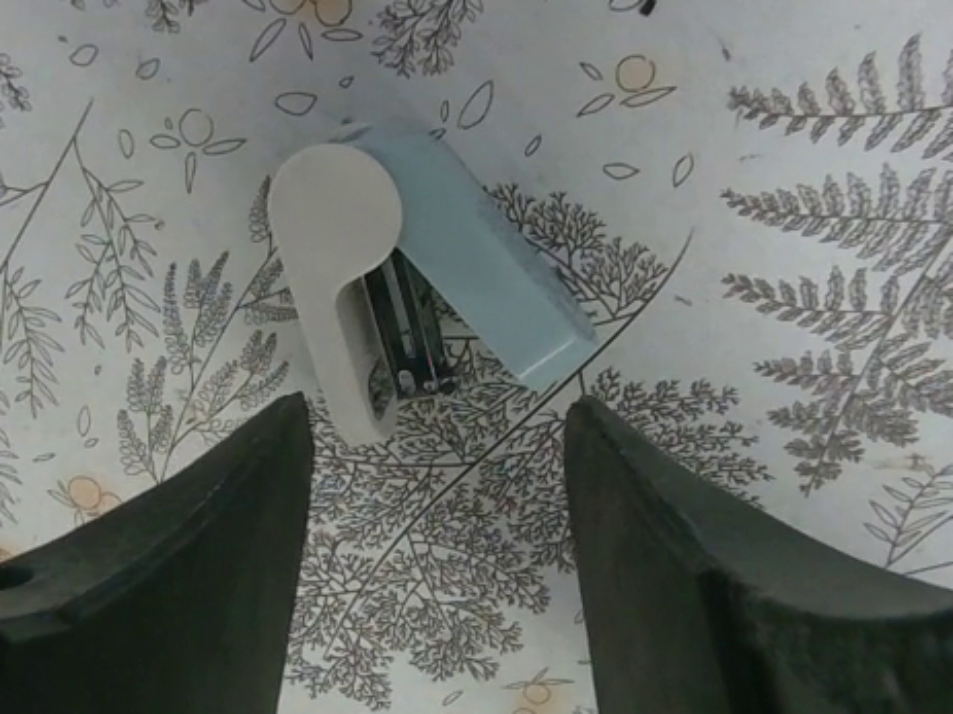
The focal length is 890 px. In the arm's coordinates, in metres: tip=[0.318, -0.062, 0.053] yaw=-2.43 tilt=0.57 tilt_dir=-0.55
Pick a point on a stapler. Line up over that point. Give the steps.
Stapler: at (392, 229)
Spot straight below the gripper: (484, 312)
Gap right in the picture ≈ -0.013 m
Gap up in the picture ≈ 0.025 m
Picture right, in the arm's axes = (cos(yaw), sin(yaw)) = (cos(-2.43), sin(-2.43)) = (-0.757, -0.653)
Picture up, in the arm's axes = (-sin(yaw), cos(yaw)) = (0.653, -0.757)
Move = gap right × picture right + gap up × picture up = -0.013 × (-0.757, -0.653) + 0.025 × (0.653, -0.757) = (0.026, -0.010) m
Goal = tip + move = (0.318, -0.062) + (0.026, -0.010) = (0.344, -0.072) m
Length of the move = √(0.026² + (-0.010)²) = 0.028 m
Lined up before moving (within 0.02 m)? 0.028 ≥ 0.02, so no
